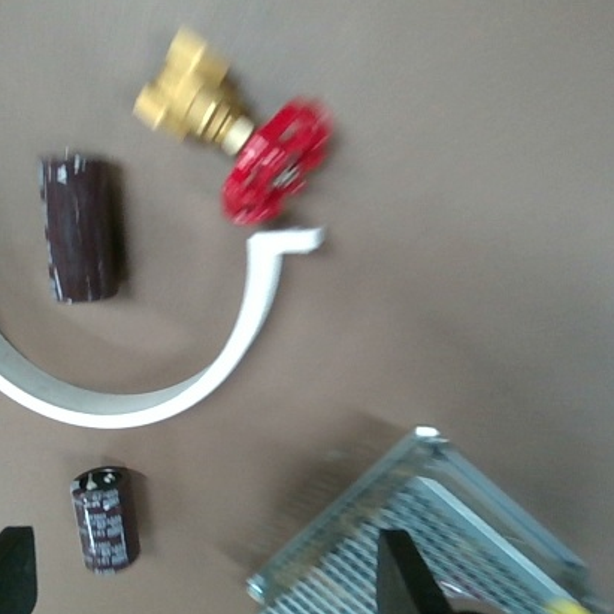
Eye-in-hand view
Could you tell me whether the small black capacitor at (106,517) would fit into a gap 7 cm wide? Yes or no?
Yes.
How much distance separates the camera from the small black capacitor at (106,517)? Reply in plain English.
From the viewpoint of this photo, the small black capacitor at (106,517) is 28.2 cm away.
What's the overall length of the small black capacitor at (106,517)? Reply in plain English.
End to end, the small black capacitor at (106,517) spans about 5.1 cm.
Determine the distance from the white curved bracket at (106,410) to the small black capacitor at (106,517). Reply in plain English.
The 3D distance between the white curved bracket at (106,410) and the small black capacitor at (106,517) comes to 5.4 cm.
